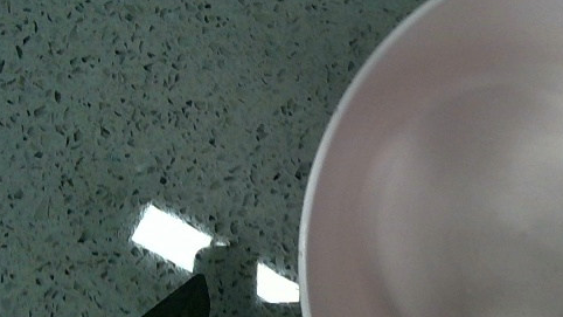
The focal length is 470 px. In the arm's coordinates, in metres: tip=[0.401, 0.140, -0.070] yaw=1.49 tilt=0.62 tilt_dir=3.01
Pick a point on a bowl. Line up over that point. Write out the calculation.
Bowl: pixel (514, 224)
Where the gripper would land: (375, 274)
Error right in the picture ≈ 0.039 m
Error up in the picture ≈ 0.015 m
Picture right, in the arm's axes = (cos(yaw), sin(yaw)) = (cos(1.49), sin(1.49)) = (0.081, 0.997)
Picture up, in the arm's axes = (-sin(yaw), cos(yaw)) = (-0.997, 0.081)
Move = error right · picture right + error up · picture up = 0.039 · (0.081, 0.997) + 0.015 · (-0.997, 0.081) = (-0.012, 0.040) m
New position = tip + move = (0.401, 0.140) + (-0.012, 0.040) = (0.389, 0.180) m
Length of the move = √((-0.012)² + 0.040²) = 0.042 m
Lined up to begin with (within 0.02 m)? 0.042 ≥ 0.02, so no
